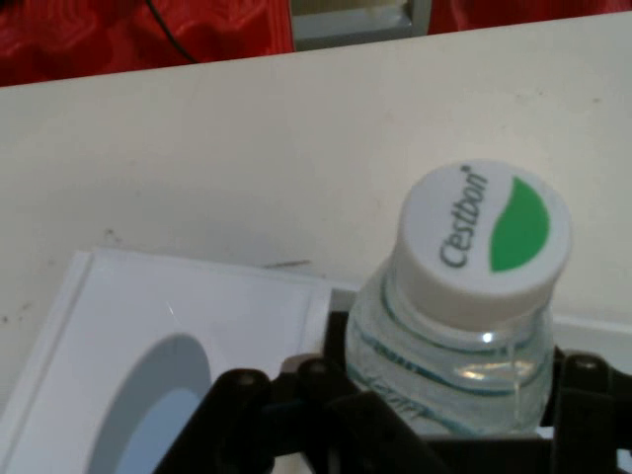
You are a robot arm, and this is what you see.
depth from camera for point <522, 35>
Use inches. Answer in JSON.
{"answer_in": 16.2}
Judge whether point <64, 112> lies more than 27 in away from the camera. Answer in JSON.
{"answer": false}
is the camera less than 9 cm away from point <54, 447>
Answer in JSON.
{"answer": false}
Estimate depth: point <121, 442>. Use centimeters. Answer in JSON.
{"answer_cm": 23.9}
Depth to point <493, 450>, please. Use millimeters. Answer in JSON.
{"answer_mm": 110}
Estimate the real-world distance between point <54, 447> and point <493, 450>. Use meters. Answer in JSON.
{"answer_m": 0.161}
